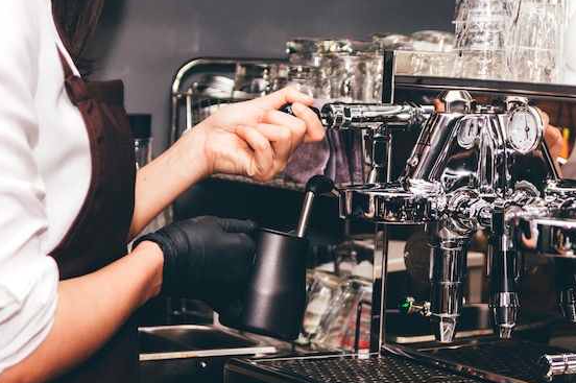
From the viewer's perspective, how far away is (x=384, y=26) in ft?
8.33

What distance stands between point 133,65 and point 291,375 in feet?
4.02

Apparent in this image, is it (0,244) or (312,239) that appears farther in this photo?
(312,239)

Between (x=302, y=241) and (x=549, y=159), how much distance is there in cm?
33

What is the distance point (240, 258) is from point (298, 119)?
0.20 metres

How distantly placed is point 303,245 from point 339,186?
0.46 m

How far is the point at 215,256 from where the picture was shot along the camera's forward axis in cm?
123

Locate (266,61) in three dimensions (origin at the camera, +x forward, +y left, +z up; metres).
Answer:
(2.12, 0.05, 0.28)

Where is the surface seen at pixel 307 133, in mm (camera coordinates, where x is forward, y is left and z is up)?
(1324, -26, 79)

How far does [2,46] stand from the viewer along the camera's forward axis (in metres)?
0.89

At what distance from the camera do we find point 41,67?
40.0 inches

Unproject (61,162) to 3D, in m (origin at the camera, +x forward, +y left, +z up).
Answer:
(1.06, 0.25, 0.03)

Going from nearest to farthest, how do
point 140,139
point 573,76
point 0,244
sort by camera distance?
point 0,244
point 573,76
point 140,139

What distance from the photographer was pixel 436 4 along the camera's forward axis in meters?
2.59

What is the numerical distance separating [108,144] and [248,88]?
0.94 meters

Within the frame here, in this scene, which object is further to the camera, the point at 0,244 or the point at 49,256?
the point at 49,256

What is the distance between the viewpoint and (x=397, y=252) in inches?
56.8

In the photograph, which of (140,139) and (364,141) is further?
(140,139)

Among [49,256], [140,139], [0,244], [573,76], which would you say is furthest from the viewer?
[140,139]

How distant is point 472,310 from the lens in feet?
4.46

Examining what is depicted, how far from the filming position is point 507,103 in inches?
48.6

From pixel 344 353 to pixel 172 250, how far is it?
39 centimetres

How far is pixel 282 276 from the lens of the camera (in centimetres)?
125
